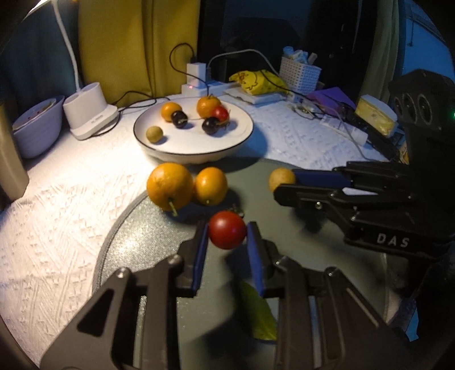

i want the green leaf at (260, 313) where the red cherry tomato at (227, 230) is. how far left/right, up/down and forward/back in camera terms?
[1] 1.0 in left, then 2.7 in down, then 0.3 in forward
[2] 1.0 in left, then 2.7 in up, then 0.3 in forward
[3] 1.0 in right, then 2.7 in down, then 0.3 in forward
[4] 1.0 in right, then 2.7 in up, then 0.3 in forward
[2] 1.0 in left, then 2.7 in up, then 0.3 in forward

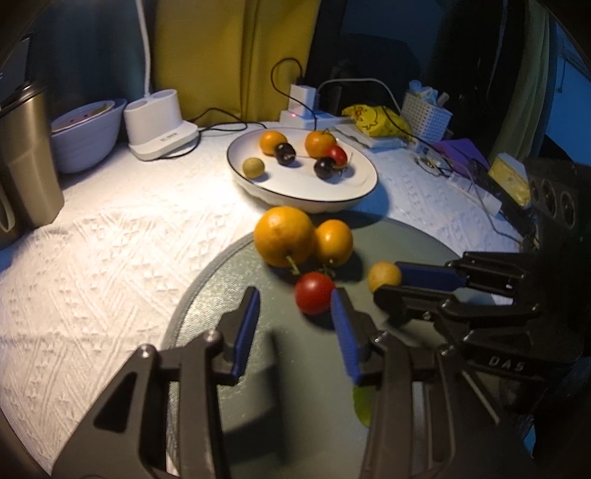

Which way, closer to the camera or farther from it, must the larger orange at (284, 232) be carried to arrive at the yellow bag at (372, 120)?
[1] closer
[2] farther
[2] farther

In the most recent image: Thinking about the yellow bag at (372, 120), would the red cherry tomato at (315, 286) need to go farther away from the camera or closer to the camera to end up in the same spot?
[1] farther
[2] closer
[1] farther

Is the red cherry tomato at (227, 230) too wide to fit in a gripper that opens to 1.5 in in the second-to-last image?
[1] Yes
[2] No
[2] No

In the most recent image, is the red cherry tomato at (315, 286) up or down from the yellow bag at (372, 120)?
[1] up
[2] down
[2] down

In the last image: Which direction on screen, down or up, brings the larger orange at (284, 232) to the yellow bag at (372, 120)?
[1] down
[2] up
[2] up

